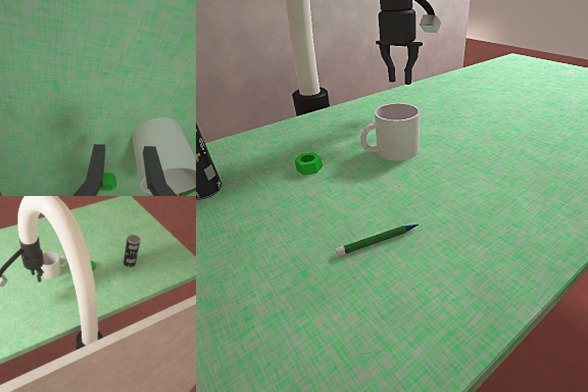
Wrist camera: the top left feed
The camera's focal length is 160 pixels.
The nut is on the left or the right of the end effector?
Left.

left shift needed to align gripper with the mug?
Nope.

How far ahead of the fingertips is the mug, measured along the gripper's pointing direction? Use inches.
1.3 in.

